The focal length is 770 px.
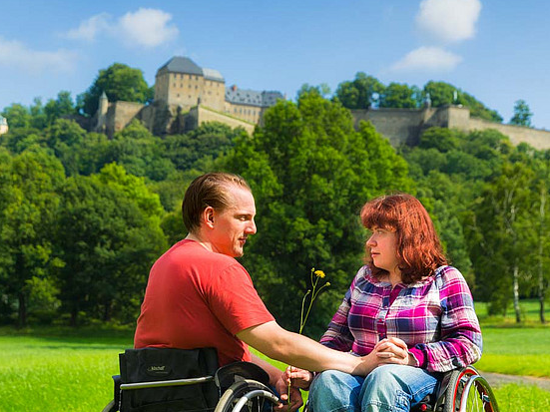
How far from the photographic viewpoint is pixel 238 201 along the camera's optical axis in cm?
382

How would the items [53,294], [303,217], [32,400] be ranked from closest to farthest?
[32,400]
[303,217]
[53,294]

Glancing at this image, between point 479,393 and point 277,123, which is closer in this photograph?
point 479,393

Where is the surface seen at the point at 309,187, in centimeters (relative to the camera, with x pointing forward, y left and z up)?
(2926, -131, 71)

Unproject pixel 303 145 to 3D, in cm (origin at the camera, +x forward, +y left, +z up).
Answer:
(3023, -112, 236)

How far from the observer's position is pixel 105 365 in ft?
52.0

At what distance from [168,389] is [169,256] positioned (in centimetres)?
62

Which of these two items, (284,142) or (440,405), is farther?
(284,142)

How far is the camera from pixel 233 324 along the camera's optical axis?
11.3 feet

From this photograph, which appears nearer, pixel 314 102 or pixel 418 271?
pixel 418 271

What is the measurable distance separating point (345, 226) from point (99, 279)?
16209mm

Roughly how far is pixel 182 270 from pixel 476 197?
6384 centimetres

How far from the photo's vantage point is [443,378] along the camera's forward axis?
383 cm

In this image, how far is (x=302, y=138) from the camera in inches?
1198

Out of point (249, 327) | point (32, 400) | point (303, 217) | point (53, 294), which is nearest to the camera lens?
point (249, 327)

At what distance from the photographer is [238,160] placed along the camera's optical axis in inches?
1222

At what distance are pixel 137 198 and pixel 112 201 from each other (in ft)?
21.9

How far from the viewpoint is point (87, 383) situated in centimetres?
1303

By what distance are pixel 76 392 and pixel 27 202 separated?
1296 inches

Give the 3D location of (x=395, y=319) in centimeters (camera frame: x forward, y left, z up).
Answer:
(405, -63, -60)

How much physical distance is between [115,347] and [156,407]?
90.4ft

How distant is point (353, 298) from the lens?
4.28 meters

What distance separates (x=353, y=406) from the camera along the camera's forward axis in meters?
3.55
